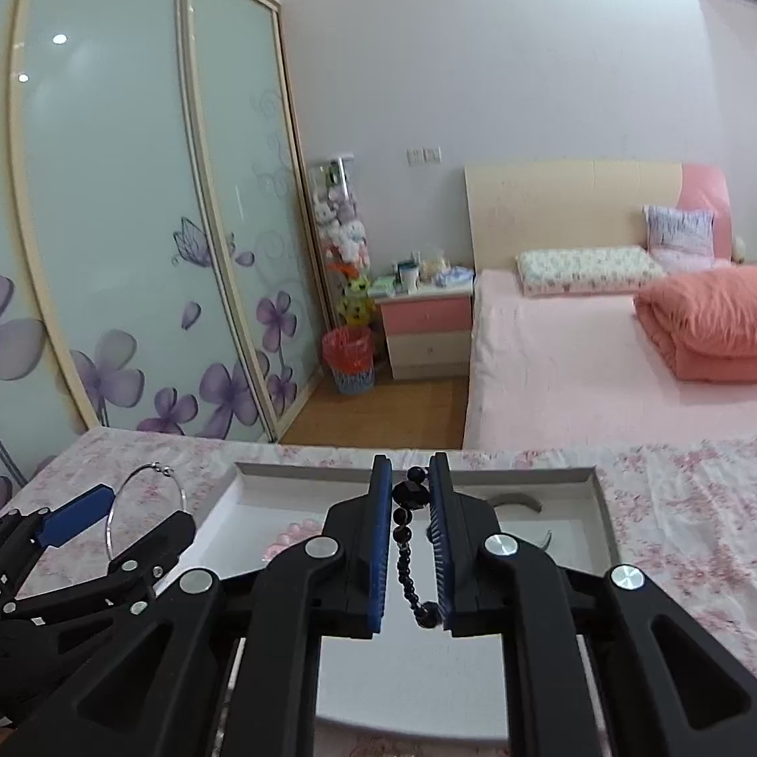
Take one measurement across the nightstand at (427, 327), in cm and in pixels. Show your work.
Actual span ≈ 45.7 cm
Opposite edges: (423, 287), (434, 377)
Span in the image = sqrt((434 - 423)^2 + (377 - 287)^2) = 91 px
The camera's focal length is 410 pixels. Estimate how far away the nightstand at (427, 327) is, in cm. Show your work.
Depth = focal length * actual span / span in the image = 410 * 45.7 / 91 = 205.9 cm
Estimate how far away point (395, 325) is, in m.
1.994
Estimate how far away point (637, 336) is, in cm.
121.4
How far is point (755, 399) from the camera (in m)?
0.799
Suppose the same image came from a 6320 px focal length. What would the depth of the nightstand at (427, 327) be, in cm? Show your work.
Depth = focal length * actual span / span in the image = 6320 * 45.7 / 91 = 3173.9 cm
